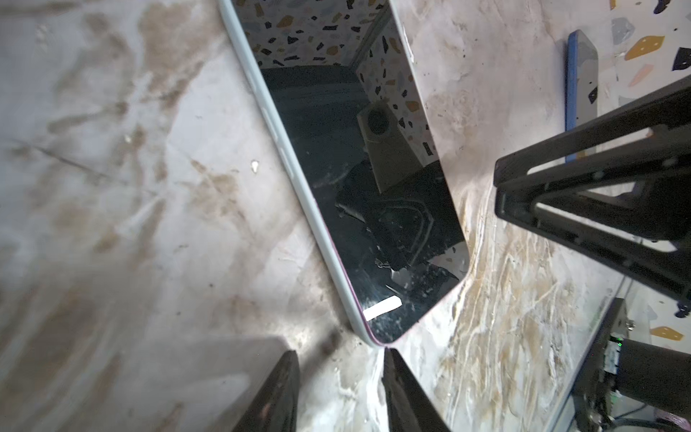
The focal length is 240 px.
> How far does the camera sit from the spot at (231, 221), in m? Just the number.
0.086
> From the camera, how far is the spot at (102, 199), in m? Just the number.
0.069
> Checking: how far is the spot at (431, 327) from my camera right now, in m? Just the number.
0.142
